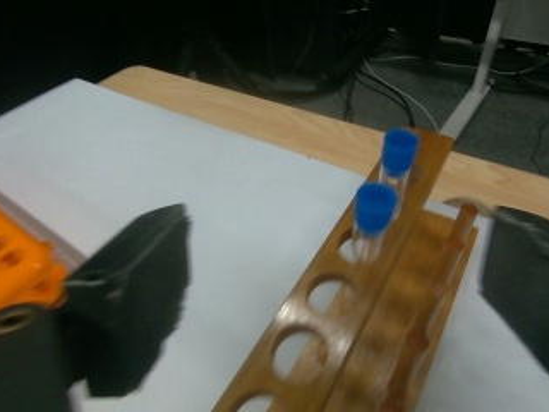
Estimate the distance from the camera to pixel (393, 114). Answer in cm. Answer in JSON.
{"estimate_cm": 151.0}
Is the wooden rack at (304, 352) nearer the camera than pixel (62, 239), or is it the reverse? Answer in JSON.
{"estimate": "wooden rack at (304, 352)"}
Please tell me the depth of pixel (446, 38) as seen from the camera. Answer in cm. Answer in JSON.
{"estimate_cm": 188.6}
